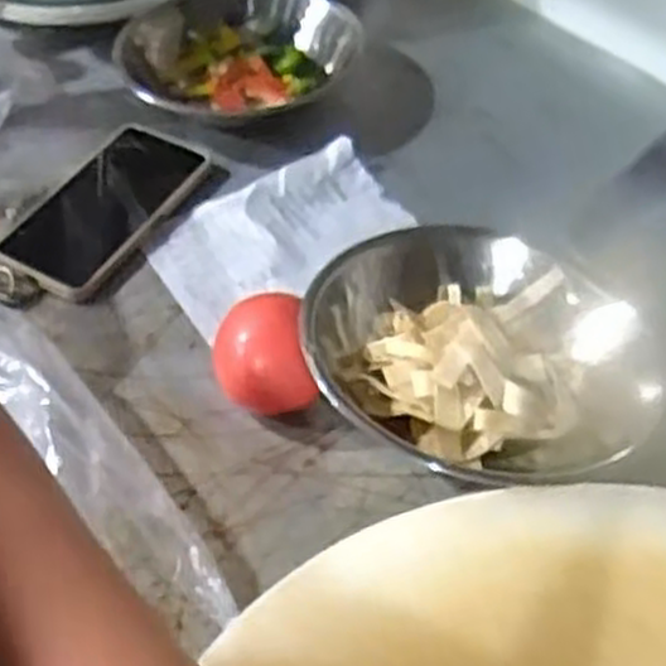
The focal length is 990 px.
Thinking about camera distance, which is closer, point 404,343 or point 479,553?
point 479,553

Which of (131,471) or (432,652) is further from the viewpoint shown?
(131,471)

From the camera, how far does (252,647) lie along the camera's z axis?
421mm

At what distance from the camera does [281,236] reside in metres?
0.68

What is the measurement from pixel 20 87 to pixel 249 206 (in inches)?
8.56

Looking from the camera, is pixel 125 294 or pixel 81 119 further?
pixel 81 119

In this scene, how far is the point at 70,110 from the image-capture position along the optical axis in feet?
2.68

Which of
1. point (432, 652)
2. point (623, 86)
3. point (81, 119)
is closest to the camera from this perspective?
point (432, 652)

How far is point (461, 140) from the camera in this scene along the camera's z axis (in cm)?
74.9

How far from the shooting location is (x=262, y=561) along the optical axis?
1.663 feet

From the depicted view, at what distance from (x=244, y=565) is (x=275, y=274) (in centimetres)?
21.4

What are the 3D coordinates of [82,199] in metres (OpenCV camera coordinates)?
(-0.338, -0.180, 1.304)

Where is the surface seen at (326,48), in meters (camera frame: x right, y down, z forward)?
(-0.007, -0.226, 0.794)

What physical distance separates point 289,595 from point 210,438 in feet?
0.47

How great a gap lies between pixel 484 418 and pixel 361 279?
0.11 meters

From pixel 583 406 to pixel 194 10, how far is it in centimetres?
48.4

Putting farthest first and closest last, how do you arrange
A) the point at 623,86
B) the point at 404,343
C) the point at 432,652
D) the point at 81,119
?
1. the point at 81,119
2. the point at 623,86
3. the point at 404,343
4. the point at 432,652

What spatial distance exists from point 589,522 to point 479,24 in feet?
1.71

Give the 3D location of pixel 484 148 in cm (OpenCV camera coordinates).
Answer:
(10.7, -13.4, 74.1)

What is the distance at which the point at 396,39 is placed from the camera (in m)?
0.86

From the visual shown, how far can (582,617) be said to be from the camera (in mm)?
434

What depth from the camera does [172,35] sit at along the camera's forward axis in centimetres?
82.5

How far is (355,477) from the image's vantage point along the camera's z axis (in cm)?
54.3
